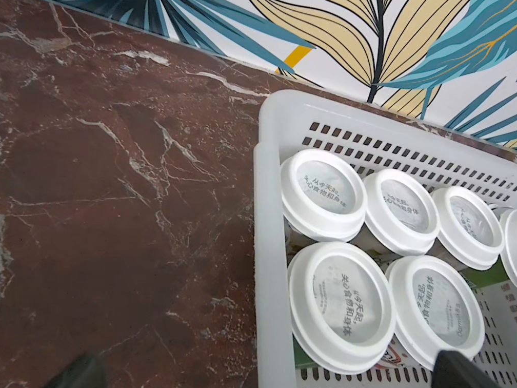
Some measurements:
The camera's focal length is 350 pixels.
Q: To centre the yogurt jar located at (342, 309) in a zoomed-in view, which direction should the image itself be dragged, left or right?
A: left
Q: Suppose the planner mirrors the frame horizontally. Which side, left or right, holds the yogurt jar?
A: left
